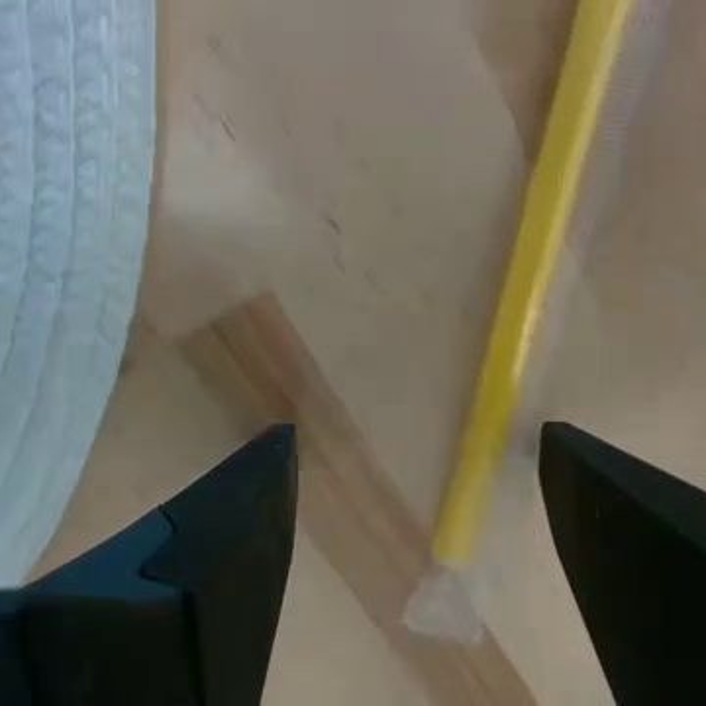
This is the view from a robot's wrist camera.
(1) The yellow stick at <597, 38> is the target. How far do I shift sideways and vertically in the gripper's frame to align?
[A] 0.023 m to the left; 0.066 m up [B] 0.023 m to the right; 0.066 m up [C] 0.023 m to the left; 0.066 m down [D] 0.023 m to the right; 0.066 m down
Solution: B
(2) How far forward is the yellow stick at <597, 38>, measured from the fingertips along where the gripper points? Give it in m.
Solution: 0.009 m.
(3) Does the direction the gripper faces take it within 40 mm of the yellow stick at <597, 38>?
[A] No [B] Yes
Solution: A
